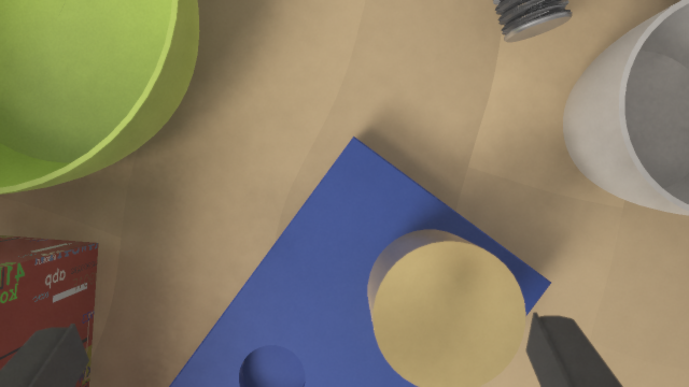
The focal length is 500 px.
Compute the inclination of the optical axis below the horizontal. about 88°
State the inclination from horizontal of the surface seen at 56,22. about 0°
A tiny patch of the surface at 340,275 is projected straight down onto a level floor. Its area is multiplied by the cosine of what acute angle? about 0°
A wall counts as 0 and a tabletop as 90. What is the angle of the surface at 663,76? about 90°
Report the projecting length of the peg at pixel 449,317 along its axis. about 1 inch
